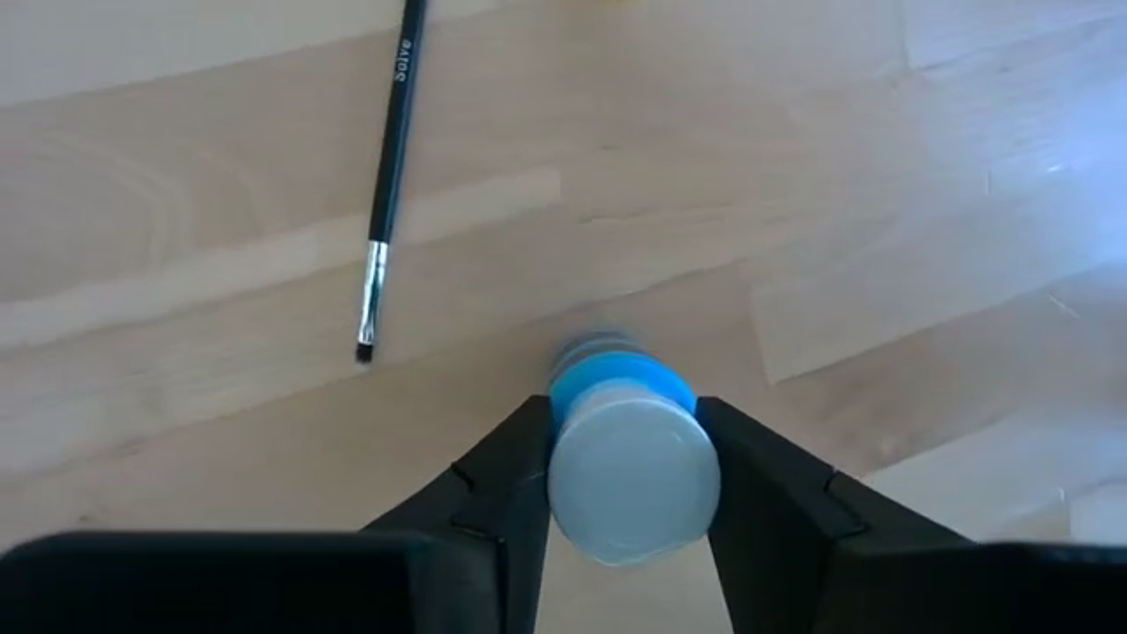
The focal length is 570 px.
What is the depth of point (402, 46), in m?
0.16
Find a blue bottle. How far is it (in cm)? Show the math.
Location: (629, 462)
Opposite edges: (553, 449), (714, 449)
Apparent size = 714 - 553 = 161 px
Physical size ≈ 2.5 cm
Distance from the camera = focal length * physical size / apparent size = 570 * 2.5 / 161 = 8.9 cm
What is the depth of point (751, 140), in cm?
18.8
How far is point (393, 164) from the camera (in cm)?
16.2
